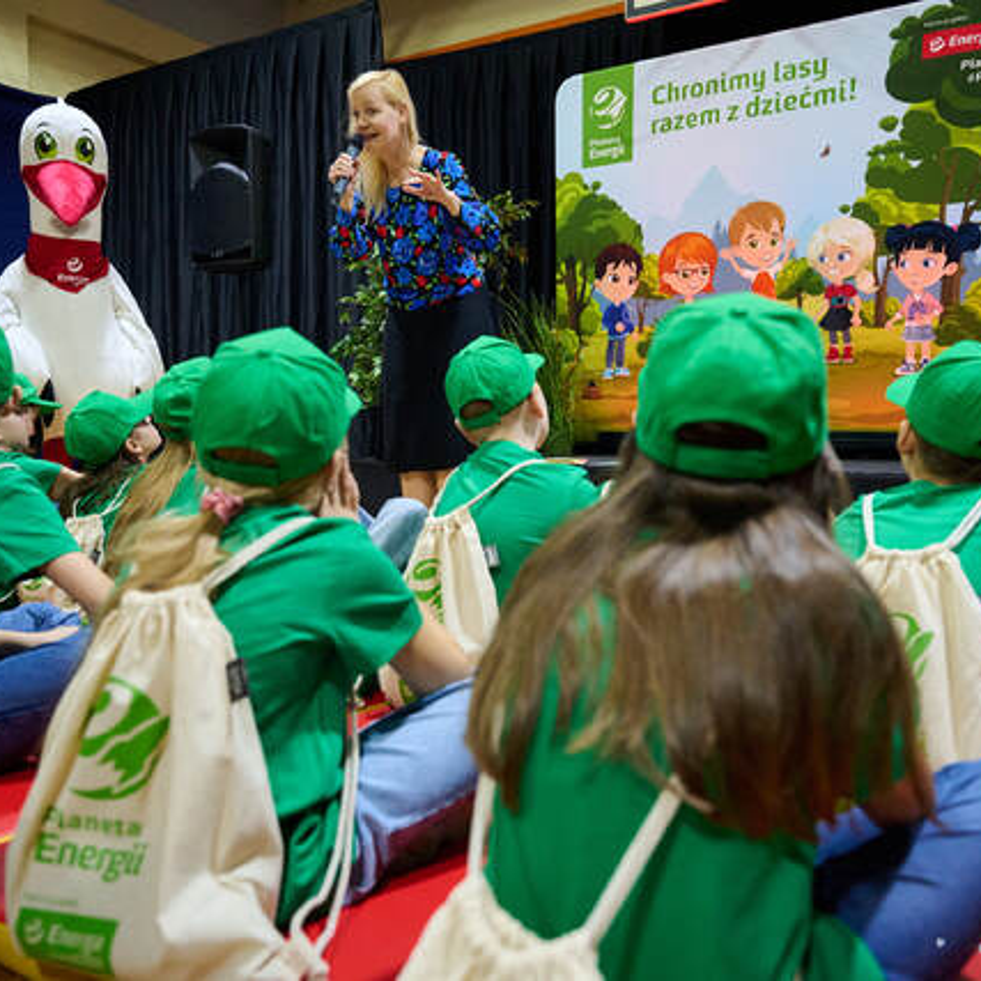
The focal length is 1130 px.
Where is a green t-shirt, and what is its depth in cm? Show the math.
Location: (311, 662)
Edges: (283, 920), (306, 515)
Apparent size = √((306 − 283)² + (920 − 515)²) = 406 px
Physical size ≈ 48.5 cm
Distance from the camera = focal length × physical size ÷ apparent size = 1130 × 48.5 ÷ 406 = 135.0 cm
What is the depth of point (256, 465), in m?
1.405
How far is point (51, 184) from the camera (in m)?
4.036
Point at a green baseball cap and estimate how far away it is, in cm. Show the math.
Location: (734, 387)
Edges: (637, 412), (823, 364)
Apparent size = √((823 − 637)² + (412 − 364)²) = 192 px
Physical size ≈ 17.9 cm
Distance from the camera = focal length × physical size ÷ apparent size = 1130 × 17.9 ÷ 192 = 105.3 cm
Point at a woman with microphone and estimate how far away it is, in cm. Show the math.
Location: (416, 272)
Edges: (389, 70), (435, 497)
Apparent size = √((435 − 389)² + (497 − 70)²) = 429 px
Physical size ≈ 124.8 cm
Distance from the camera = focal length × physical size ÷ apparent size = 1130 × 124.8 ÷ 429 = 328.7 cm
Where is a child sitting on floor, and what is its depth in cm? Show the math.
Location: (315, 614)
Edges: (228, 343), (394, 867)
Apparent size = √((394 − 228)² + (867 − 343)²) = 550 px
Physical size ≈ 67.2 cm
Distance from the camera = focal length × physical size ÷ apparent size = 1130 × 67.2 ÷ 550 = 138.1 cm
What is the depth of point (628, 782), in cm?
98.5
